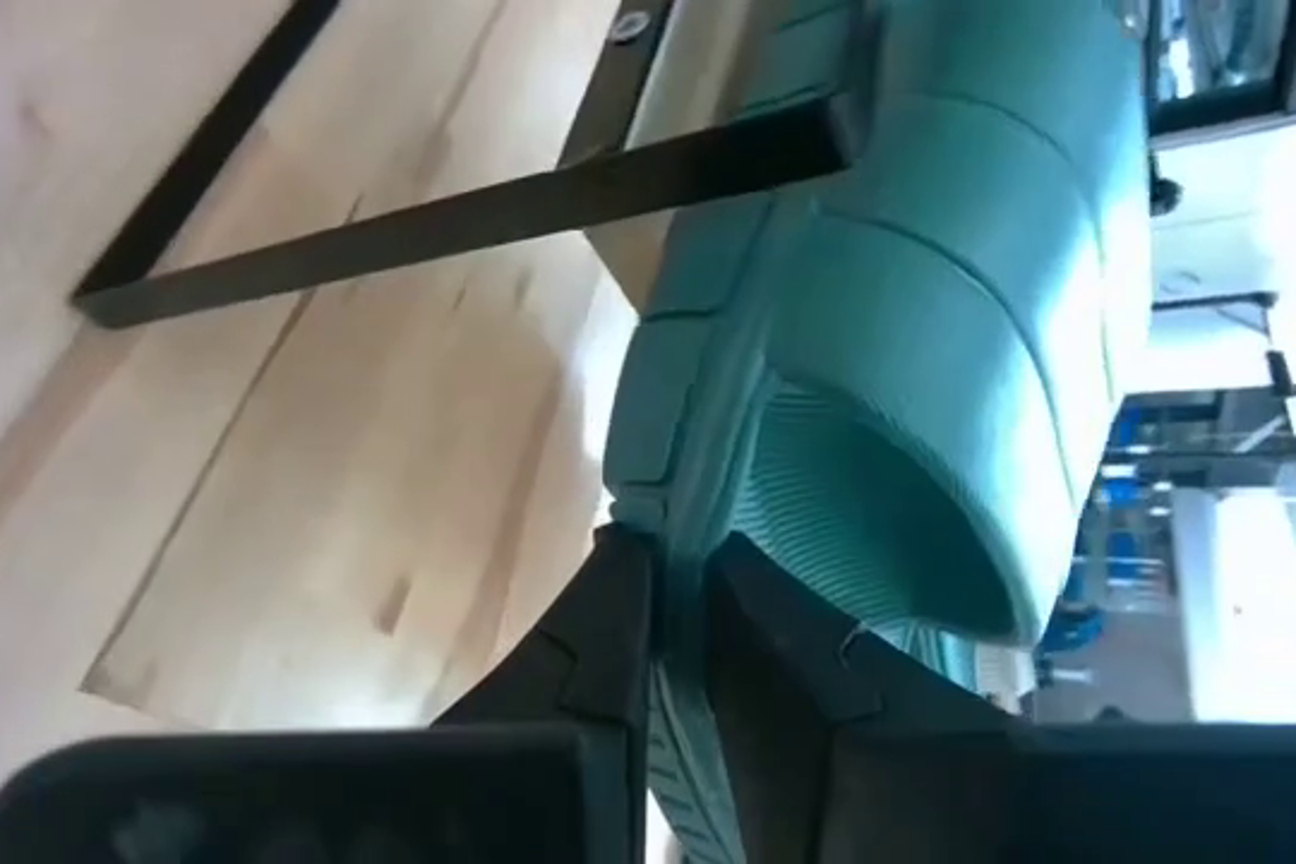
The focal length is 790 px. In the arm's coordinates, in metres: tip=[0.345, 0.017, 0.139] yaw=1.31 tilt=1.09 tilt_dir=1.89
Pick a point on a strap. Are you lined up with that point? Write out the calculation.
Strap: pixel (982, 286)
Where the gripper would land if lowered straight down: (126, 550)
Error right in the image ≈ 0.017 m
Error up in the image ≈ 0.038 m
Image right, in the arm's axes = (cos(yaw), sin(yaw)) = (cos(1.31), sin(1.31)) = (0.258, 0.966)
Image up, in the arm's axes = (-sin(yaw), cos(yaw)) = (-0.966, 0.258)
Move = error right × image right + error up × image up = 0.017 × (0.258, 0.966) + 0.038 × (-0.966, 0.258) = (-0.032, 0.026) m
Target = tip + move = (0.345, 0.017) + (-0.032, 0.026) = (0.313, 0.043) m
Length of the move = √((-0.032)² + 0.026²) = 0.041 m
Lined up (within 0.02 m)? 0.041 ≥ 0.02, so no
